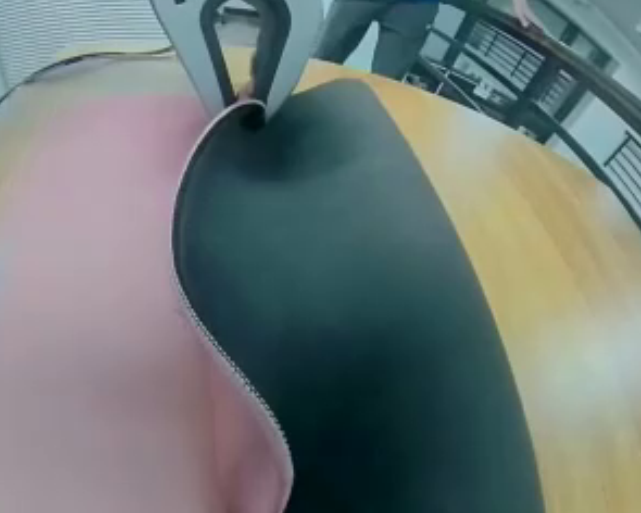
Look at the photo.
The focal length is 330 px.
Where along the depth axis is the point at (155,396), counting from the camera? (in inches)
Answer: 4.4 inches.
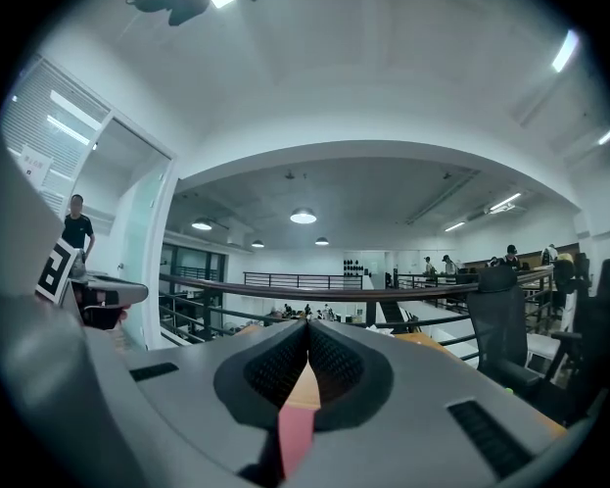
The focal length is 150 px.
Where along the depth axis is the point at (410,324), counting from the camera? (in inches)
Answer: 32.5 inches.
